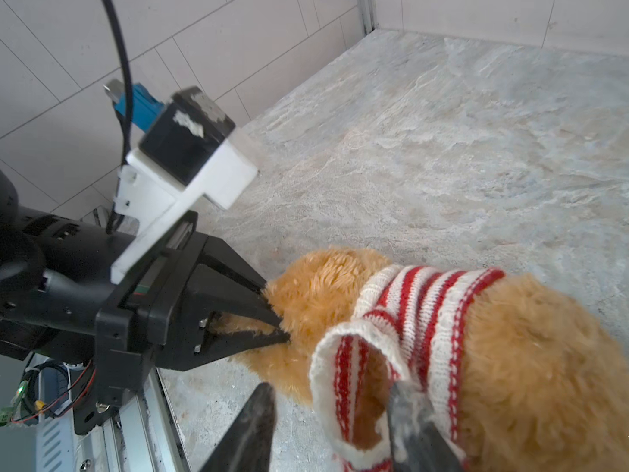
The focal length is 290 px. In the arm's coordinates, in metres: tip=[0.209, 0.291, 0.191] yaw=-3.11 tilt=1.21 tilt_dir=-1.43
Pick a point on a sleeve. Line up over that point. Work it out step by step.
Sleeve: at (317, 385)
Going straight down, the gripper lands at: (349, 425)
Gap right in the picture ≈ -0.011 m
Gap up in the picture ≈ 0.013 m
Picture right, in the arm's axes = (cos(yaw), sin(yaw)) = (cos(-3.11), sin(-3.11)) = (-1.000, -0.032)
Picture up, in the arm's axes = (-sin(yaw), cos(yaw)) = (0.032, -1.000)
Move = gap right × picture right + gap up × picture up = -0.011 × (-1.000, -0.032) + 0.013 × (0.032, -1.000) = (0.011, -0.013) m
Target = tip + move = (0.209, 0.291) + (0.011, -0.013) = (0.220, 0.278) m
Length of the move = √(0.011² + (-0.013)²) = 0.017 m
Lined up before moving (within 0.02 m)? 0.017 < 0.02, so yes
